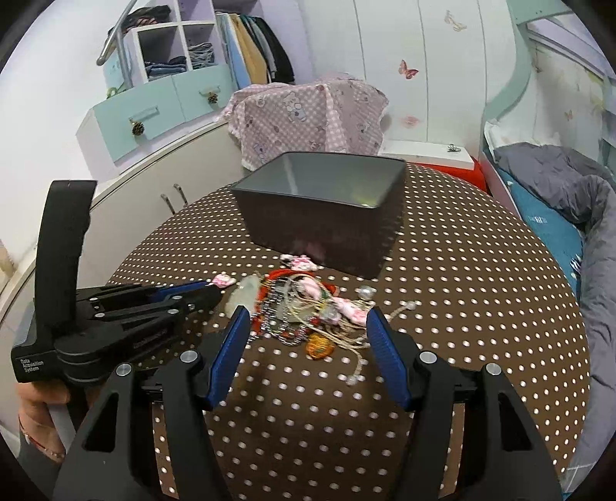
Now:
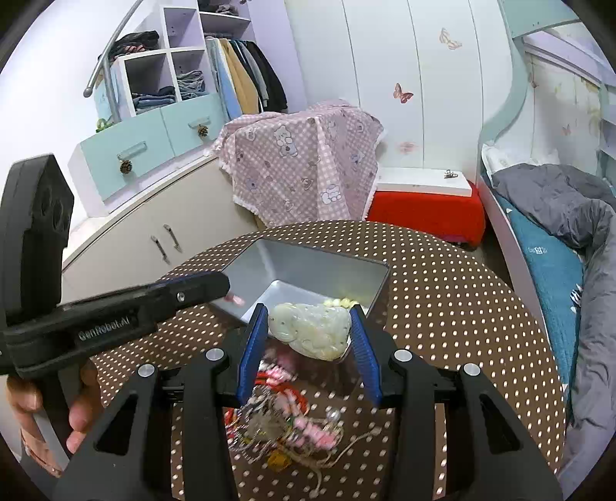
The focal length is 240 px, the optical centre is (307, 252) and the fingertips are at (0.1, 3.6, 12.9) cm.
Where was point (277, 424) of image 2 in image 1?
[309, 305]
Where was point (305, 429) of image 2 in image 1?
[339, 303]
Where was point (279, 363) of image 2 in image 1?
[308, 247]
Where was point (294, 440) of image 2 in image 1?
[329, 318]
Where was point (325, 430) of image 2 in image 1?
[358, 306]
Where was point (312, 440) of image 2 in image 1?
[347, 315]
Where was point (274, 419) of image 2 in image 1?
[304, 302]
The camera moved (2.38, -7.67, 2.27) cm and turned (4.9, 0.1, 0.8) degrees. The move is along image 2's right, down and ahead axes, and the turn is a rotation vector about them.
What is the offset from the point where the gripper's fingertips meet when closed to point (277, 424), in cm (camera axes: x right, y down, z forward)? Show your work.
Same point in image 1: (309, 305)
Lens distortion: too large to triangulate
Depth ≈ 14.6 cm
Right of the camera ≈ -2.2 cm
Down from the camera ≈ 13.0 cm
From the fingertips = (right, down, depth) - fingertips = (-2.2, 13.0, 14.6) - (0.1, 3.6, 12.9) = (-2.3, 9.4, 1.7) cm
Would the fingertips close on that exact spot? no
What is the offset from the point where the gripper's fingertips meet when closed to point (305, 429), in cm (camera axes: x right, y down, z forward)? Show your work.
Same point in image 1: (339, 303)
Lens distortion: too large to triangulate
Depth ≈ 13.6 cm
Right of the camera ≈ -0.1 cm
Down from the camera ≈ 12.6 cm
From the fingertips = (right, down, depth) - fingertips = (-0.1, 12.6, 13.6) - (0.1, 3.6, 12.9) = (-0.2, 9.0, 0.7) cm
Would the fingertips close on that exact spot? no
